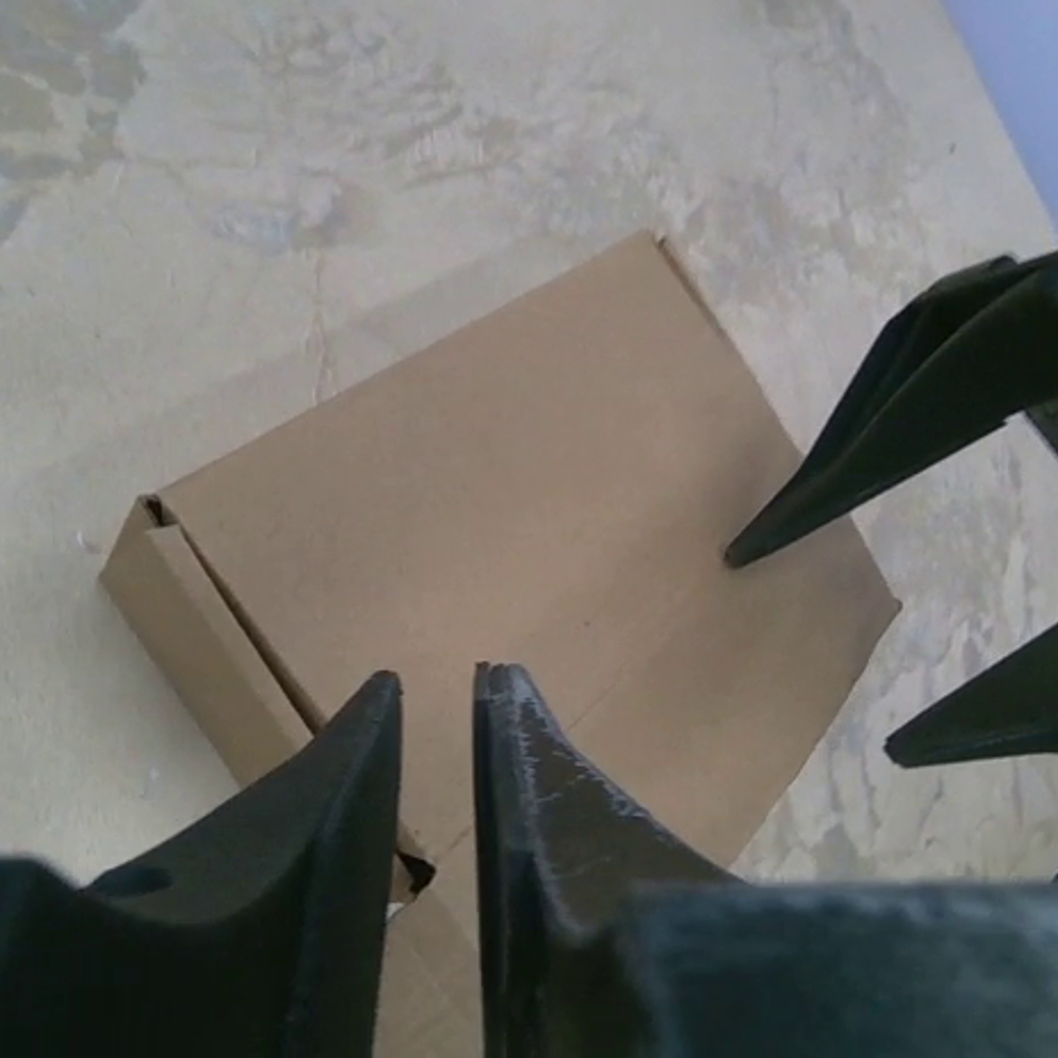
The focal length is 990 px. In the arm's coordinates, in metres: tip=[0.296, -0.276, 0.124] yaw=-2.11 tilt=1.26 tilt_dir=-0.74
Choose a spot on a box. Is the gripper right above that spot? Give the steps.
Box: pixel (491, 511)
Where the gripper would land: (249, 747)
Error right in the picture ≈ 0.042 m
Error up in the picture ≈ 0.054 m
Picture right, in the arm's axes = (cos(yaw), sin(yaw)) = (cos(-2.11), sin(-2.11)) = (-0.513, -0.858)
Picture up, in the arm's axes = (-sin(yaw), cos(yaw)) = (0.858, -0.513)
Move = error right × picture right + error up × picture up = 0.042 × (-0.513, -0.858) + 0.054 × (0.858, -0.513) = (0.025, -0.064) m
New position = tip + move = (0.296, -0.276) + (0.025, -0.064) = (0.321, -0.340) m
Length of the move = √(0.025² + (-0.064)²) = 0.069 m
Lined up (within 0.02 m)? 0.069 ≥ 0.02, so no
